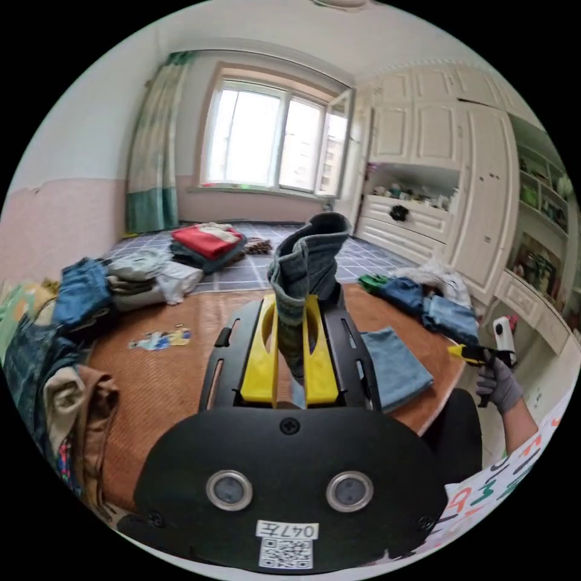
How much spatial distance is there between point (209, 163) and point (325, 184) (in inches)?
100.59

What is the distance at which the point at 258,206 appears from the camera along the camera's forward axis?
3.145m

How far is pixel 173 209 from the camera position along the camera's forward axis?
2.224 m

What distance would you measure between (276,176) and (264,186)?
333 mm

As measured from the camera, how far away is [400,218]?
6.932 feet

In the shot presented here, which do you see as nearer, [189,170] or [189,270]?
[189,270]

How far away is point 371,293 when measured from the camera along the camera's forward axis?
1.300 metres

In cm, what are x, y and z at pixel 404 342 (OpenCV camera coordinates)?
(64.9, 27.1, 83.4)

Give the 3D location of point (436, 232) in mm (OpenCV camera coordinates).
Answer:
(1927, -829, 1684)

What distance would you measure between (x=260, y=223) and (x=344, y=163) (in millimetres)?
2139

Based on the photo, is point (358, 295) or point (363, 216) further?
point (363, 216)

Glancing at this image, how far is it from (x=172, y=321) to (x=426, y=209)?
2964mm

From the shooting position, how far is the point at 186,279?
91.0cm

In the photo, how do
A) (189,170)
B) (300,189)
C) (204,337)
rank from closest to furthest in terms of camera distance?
(204,337) → (189,170) → (300,189)

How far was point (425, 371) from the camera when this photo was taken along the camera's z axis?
2.019 ft

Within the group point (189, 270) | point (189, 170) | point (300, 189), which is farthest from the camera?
point (300, 189)

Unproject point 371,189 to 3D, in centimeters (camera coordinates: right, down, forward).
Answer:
(152.0, -201.0, 266.2)

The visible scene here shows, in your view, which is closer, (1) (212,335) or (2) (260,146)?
(1) (212,335)

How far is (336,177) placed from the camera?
9.901 feet

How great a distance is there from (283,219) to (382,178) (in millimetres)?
2252

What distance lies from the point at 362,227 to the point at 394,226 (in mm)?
686

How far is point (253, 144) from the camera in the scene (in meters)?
2.712

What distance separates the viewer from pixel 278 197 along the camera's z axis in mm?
3208
